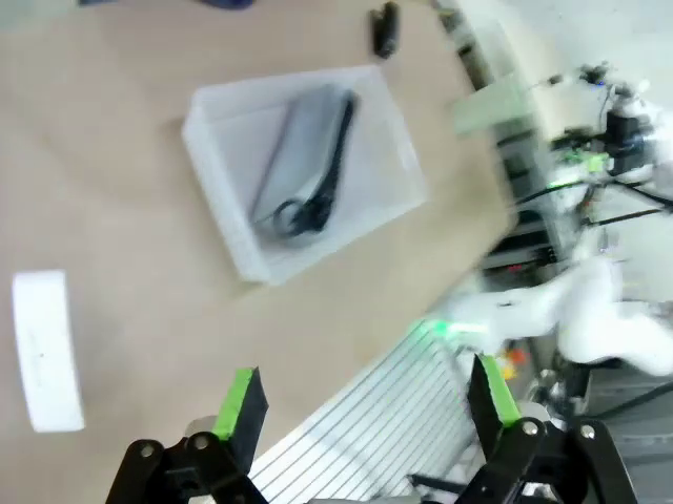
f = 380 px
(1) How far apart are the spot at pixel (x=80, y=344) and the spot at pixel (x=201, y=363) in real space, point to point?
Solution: Roughly 13.6 cm.
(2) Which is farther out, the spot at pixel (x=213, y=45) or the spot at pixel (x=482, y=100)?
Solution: The farther one is the spot at pixel (x=482, y=100).
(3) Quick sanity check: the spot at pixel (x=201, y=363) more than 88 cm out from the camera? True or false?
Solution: false
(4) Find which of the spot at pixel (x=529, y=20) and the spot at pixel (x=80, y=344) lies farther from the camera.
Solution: Farther: the spot at pixel (x=529, y=20)
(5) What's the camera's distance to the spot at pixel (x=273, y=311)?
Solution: 46.1 cm from the camera.
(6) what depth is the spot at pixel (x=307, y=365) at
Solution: Estimated at 48.2 cm.
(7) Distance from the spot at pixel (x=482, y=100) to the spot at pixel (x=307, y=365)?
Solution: About 63.7 cm.
